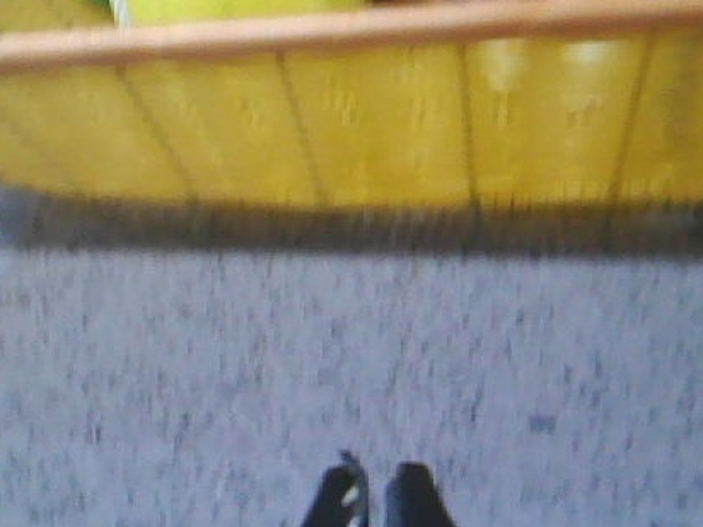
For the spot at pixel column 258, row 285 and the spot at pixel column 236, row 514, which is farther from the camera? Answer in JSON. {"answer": "spot at pixel column 258, row 285"}
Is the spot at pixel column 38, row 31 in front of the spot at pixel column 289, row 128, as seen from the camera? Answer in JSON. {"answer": false}
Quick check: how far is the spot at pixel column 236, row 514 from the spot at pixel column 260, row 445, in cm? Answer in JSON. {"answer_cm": 1.9}
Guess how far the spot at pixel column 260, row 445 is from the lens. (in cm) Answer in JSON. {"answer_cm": 19.2}
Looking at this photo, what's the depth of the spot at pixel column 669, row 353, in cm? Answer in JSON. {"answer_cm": 20.0}
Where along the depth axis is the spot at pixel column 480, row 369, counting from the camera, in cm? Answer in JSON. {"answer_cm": 20.4}
